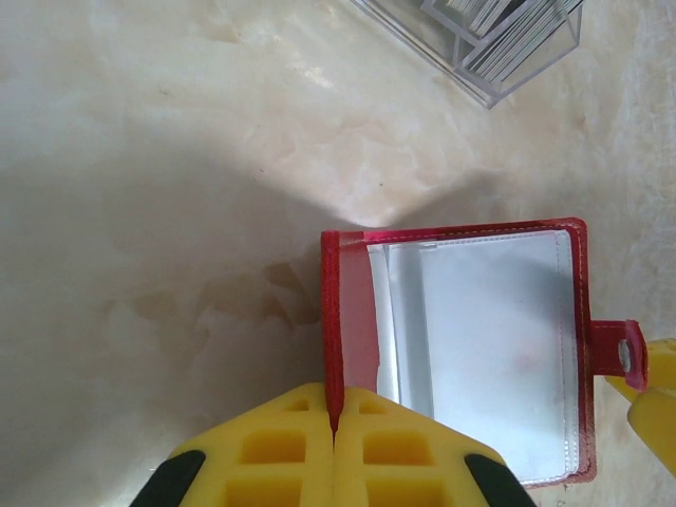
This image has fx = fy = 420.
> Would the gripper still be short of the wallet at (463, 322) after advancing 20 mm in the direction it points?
yes
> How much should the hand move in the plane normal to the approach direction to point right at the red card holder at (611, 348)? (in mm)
right by 98 mm; down by 21 mm
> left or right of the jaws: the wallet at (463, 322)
right
